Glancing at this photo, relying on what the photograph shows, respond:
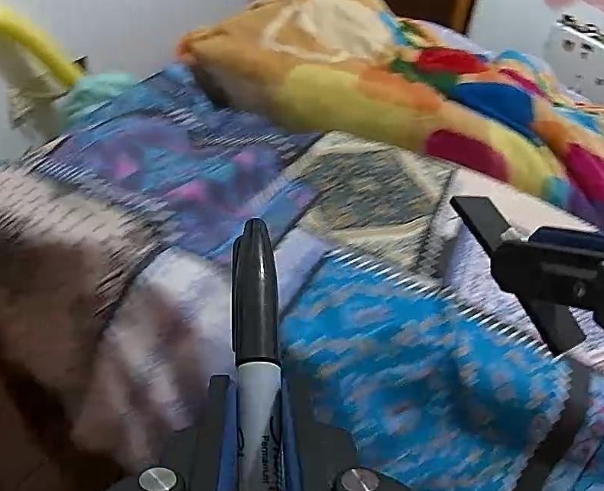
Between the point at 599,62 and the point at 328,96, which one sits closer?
the point at 328,96

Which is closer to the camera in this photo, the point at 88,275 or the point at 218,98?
the point at 88,275

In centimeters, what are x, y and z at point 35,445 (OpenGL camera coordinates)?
(-45.1, -33.9, -65.3)

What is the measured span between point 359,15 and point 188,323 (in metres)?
0.73

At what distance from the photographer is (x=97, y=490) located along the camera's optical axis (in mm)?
625

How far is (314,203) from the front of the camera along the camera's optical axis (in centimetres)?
49.8

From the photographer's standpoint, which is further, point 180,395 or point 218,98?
point 218,98

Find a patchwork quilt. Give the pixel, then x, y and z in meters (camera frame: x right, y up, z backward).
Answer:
(375, 361), at (0.059, -0.091, -0.361)

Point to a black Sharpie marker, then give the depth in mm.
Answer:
(258, 391), 114 mm

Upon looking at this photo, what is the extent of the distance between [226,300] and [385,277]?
5.92 inches

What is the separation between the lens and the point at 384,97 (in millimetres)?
668

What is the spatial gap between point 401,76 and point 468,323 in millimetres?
490

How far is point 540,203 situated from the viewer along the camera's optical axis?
58.4cm

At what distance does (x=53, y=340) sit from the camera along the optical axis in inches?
14.59

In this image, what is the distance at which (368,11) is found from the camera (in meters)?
0.85

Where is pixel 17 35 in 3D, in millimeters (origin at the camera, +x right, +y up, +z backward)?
(-674, 527, -906)

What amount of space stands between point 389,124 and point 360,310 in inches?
14.40

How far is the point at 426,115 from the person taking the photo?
0.66m

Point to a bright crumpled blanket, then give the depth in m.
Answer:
[490,108], 0.716 m

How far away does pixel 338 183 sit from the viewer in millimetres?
536
